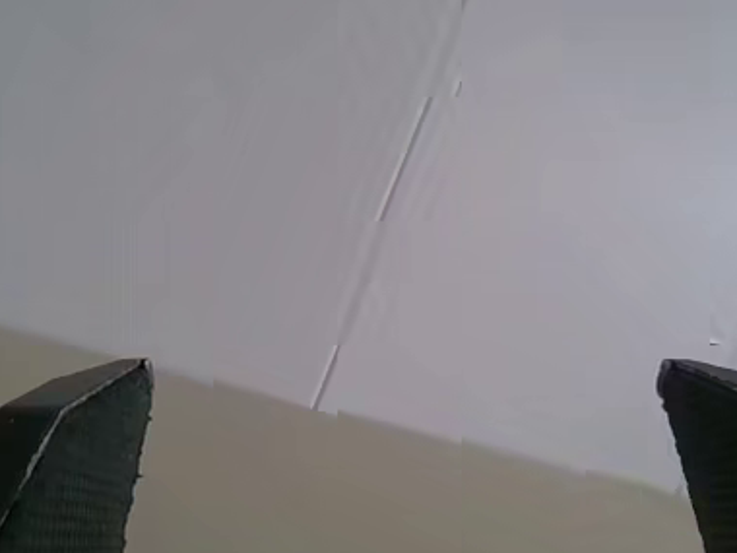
Query: distance from camera to the surface at <111, 478>, in inches? Just the number.
Result: 3.5
Query: For the surface at <427, 193> and the surface at <101, 487>, which is farther from the camera?
Result: surface at <427, 193>
Query: Depth of the surface at <412, 26> from the viewer, in inches? Just the number.
Result: 20.4
Query: What distance separates the surface at <222, 220> from the camera, in inches? Just the number.
Result: 20.1
Query: What's the distance to the surface at <693, 443> from the camera position, in inches? Just the number.
Result: 3.8
Query: How far away does the surface at <63, 390> sit from the point where this was shot, in inches? Just the number.
Result: 3.2
Query: what is distance between the surface at <427, 193> and the surface at <101, 487>
Use inches. Just the number.
Result: 19.0
Query: If I drew a straight line from the surface at <63, 390> to the surface at <111, 478>, how long would it be, in inches? Just the number.
Result: 0.5
